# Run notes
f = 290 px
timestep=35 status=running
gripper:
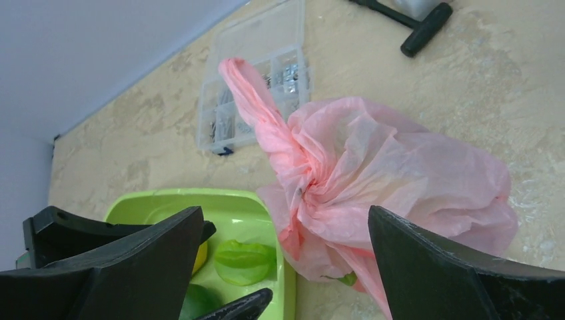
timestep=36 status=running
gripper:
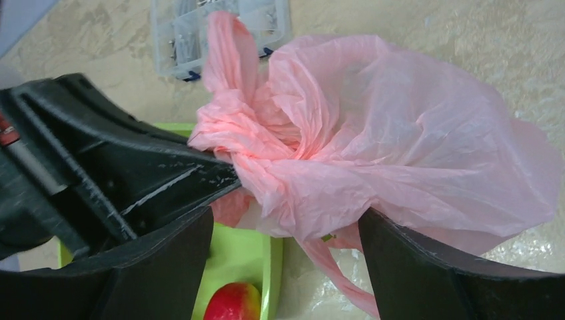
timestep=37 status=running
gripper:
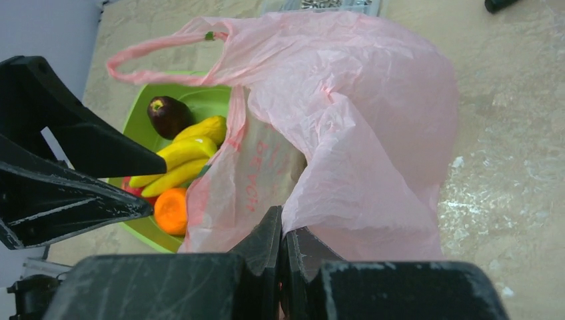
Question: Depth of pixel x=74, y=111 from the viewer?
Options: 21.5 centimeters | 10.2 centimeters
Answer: 21.5 centimeters

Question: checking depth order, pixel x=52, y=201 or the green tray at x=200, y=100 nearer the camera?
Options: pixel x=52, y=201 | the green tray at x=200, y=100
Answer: pixel x=52, y=201

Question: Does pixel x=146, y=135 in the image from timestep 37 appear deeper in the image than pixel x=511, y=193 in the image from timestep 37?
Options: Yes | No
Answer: Yes

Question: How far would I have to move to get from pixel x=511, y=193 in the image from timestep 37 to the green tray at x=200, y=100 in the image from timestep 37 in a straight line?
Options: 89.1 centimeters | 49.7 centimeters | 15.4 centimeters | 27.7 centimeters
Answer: 49.7 centimeters

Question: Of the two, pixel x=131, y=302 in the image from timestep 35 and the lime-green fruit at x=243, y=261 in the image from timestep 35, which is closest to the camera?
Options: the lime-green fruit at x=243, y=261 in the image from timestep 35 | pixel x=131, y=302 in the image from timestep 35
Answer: pixel x=131, y=302 in the image from timestep 35

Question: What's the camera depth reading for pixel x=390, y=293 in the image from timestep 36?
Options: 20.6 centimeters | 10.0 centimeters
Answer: 10.0 centimeters

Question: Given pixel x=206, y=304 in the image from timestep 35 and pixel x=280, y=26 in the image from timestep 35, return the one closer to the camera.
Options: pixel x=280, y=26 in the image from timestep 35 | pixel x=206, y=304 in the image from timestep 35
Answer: pixel x=206, y=304 in the image from timestep 35

